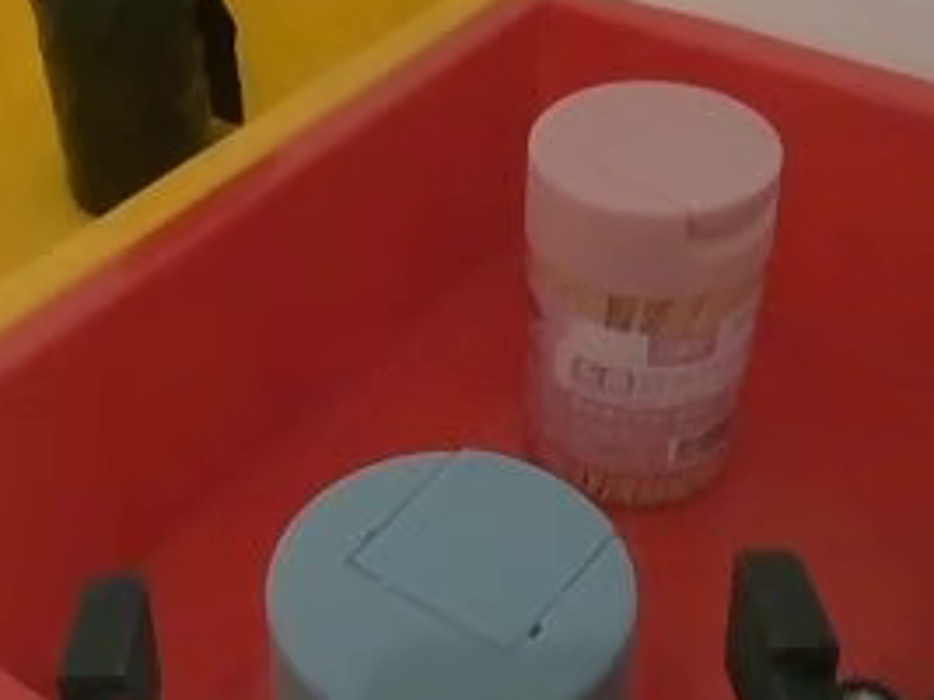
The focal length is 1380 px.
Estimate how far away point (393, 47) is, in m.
0.330
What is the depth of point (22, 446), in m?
0.253
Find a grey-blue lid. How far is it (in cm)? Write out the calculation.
Position in the image: (446, 593)
Edge pixels: (274, 637), (631, 637)
Apparent size = 631 - 274 = 357 px
Physical size ~ 4.5 cm
Depth = focal length * physical size / apparent size = 1380 * 4.5 / 357 = 17.4 cm
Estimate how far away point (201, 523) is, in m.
0.304
